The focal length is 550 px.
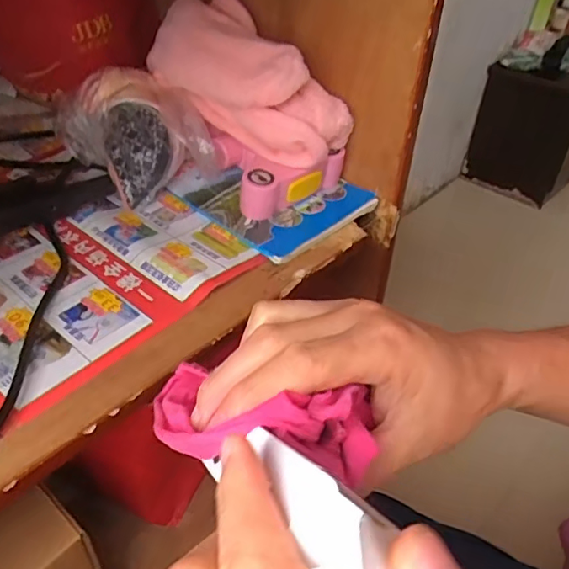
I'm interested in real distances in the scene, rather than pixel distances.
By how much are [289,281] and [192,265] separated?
79 millimetres

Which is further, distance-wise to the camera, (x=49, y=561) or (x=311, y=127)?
(x=311, y=127)

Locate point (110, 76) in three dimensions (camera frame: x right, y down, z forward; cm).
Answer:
(-15.0, -18.0, 47.4)

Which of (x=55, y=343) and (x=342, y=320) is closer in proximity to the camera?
(x=342, y=320)

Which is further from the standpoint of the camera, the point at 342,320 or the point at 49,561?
the point at 49,561

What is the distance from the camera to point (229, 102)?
0.463 m

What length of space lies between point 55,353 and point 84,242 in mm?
121

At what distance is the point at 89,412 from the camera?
33.9 centimetres

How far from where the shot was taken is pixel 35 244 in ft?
1.484

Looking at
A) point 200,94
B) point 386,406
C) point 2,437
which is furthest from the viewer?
point 200,94

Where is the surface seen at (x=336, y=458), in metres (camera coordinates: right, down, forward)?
(0.023, 0.076, 0.240)

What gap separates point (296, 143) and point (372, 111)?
0.251ft

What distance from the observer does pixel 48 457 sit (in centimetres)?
31.6

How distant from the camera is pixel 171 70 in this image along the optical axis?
0.489m

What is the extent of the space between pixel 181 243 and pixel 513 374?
0.280 metres

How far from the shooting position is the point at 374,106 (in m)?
0.478

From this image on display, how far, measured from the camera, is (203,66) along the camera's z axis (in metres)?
0.464

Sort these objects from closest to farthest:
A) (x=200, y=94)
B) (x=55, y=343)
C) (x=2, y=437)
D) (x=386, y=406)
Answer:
(x=386, y=406) < (x=2, y=437) < (x=55, y=343) < (x=200, y=94)

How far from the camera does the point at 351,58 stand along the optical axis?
470 mm

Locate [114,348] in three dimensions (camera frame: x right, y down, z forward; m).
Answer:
(-0.117, 0.044, 0.377)

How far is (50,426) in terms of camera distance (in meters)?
0.329

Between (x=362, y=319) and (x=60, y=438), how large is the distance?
19.5cm

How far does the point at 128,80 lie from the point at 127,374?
0.895ft
